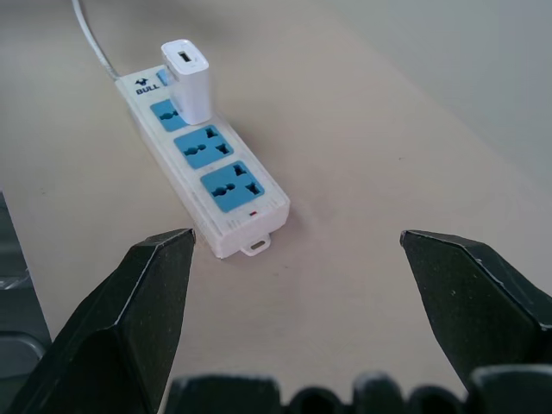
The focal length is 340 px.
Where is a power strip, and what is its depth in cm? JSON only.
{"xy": [233, 198], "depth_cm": 22.8}
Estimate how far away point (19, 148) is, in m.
0.271
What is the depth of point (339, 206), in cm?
27.7
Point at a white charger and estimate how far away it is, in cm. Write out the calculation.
Location: (186, 64)
Edges: (182, 40), (196, 124)
Size in the image = √((196 − 182)² + (124 − 40)²) = 85 px
Actual size ≈ 5.9 cm
Distance = focal length × actual size / size in the image = 340 × 5.9 / 85 = 23.6 cm
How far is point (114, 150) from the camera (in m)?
0.281
